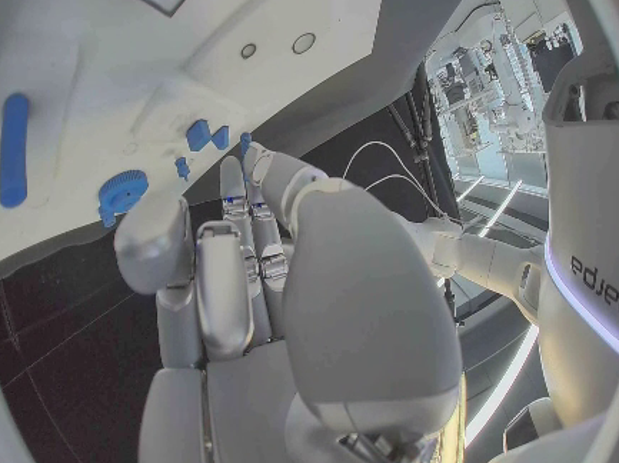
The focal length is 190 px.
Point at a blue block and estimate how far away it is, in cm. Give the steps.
Pixel: (197, 135)
Edge pixels: (188, 145), (208, 126)
Span in the image = sqrt((208 - 188)^2 + (145 - 126)^2) = 28 px
True span ≈ 2.5 cm
Distance from the camera = focal length * true span / span in the image = 190 * 2.5 / 28 = 17.0 cm
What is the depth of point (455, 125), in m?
3.01
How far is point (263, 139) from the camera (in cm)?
33.0
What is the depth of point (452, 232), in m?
0.38
